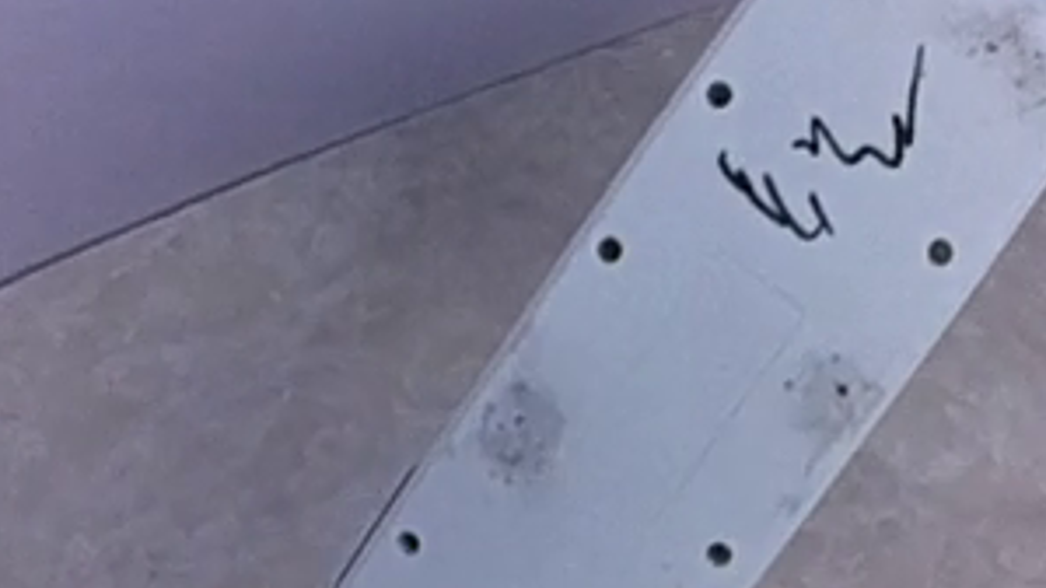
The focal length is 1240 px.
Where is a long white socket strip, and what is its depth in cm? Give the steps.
Location: (911, 71)
Endpoints: (577, 239), (859, 440)
Apparent size = √((859 − 577)² + (440 − 239)²) = 346 px
Actual size ≈ 7.7 cm
Depth = focal length × actual size / apparent size = 1240 × 7.7 / 346 = 27.6 cm
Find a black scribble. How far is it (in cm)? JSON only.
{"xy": [764, 194], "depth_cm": 27.0}
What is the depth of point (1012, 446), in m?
0.550
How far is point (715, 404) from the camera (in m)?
0.273
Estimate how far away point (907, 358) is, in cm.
26.8
